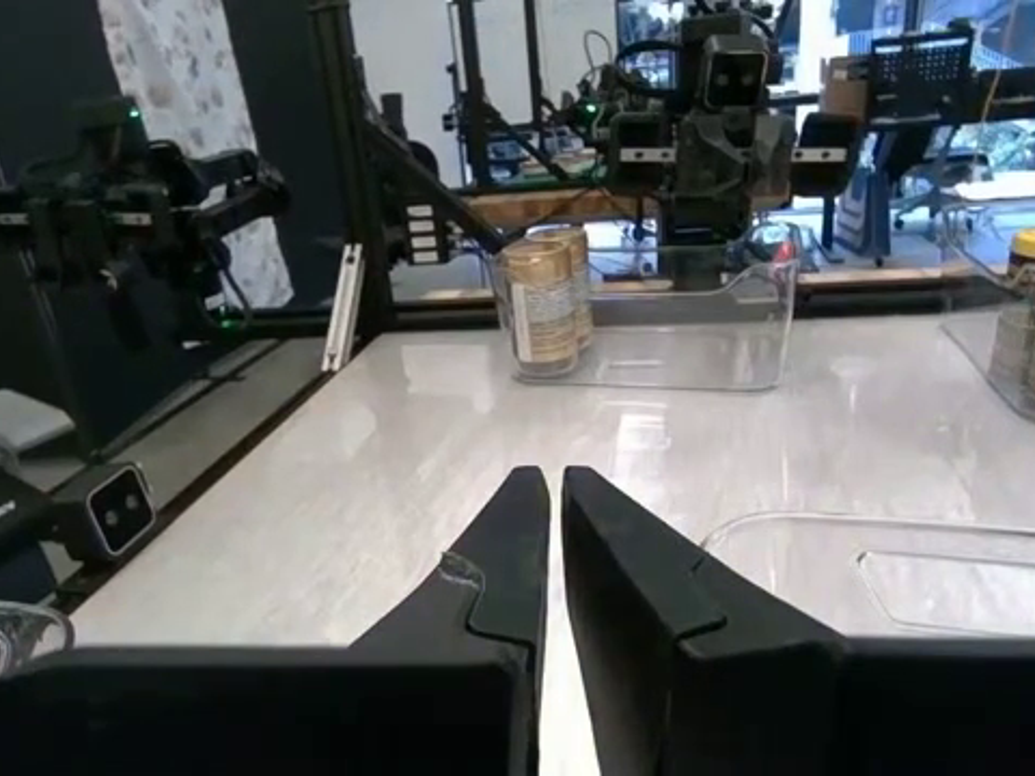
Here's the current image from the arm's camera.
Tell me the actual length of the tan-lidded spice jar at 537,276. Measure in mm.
121
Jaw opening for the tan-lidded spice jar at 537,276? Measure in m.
0.056
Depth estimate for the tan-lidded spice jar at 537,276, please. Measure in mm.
590
